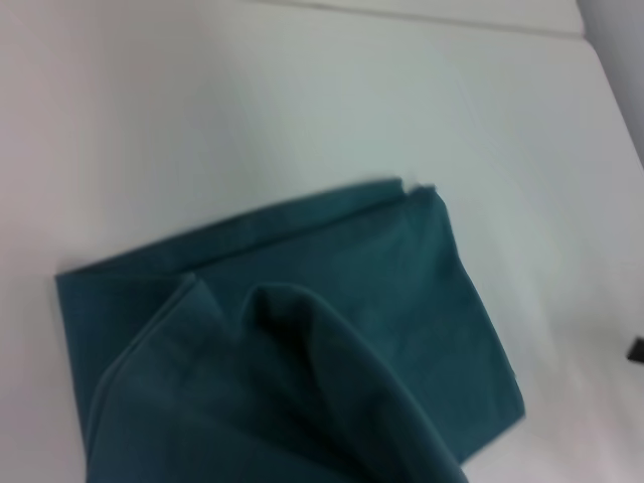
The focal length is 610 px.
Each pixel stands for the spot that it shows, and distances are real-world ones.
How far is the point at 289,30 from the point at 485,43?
0.257 meters

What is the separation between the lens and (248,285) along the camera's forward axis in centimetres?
37.3

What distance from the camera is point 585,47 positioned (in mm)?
771

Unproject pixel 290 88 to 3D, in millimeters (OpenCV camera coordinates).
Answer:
(-19, -116, 452)

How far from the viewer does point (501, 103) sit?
61.8cm

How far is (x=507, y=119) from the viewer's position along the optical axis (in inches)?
24.24

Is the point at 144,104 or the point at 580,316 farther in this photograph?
the point at 580,316

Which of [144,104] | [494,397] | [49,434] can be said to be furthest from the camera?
[494,397]

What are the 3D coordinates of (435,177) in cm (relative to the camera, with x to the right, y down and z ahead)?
(10.2, -5.8, 52.2)

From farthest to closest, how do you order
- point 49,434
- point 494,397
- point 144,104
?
point 494,397, point 144,104, point 49,434

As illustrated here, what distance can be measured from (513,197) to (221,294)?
33.7cm

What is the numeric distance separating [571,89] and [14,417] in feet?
2.180

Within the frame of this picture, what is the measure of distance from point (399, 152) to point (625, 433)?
34.4 centimetres

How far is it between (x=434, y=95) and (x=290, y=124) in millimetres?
175

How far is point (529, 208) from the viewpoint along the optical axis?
1.944 feet

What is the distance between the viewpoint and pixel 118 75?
37.1 cm

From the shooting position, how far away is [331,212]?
1.421 feet

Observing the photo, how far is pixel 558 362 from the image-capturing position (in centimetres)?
54.9

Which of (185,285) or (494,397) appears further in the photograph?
(494,397)

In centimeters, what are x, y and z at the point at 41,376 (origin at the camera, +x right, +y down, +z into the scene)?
(-13.2, 6.3, 29.9)

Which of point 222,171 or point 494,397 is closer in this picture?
point 222,171

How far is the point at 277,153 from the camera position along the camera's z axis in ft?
1.399

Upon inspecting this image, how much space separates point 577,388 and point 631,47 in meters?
0.463
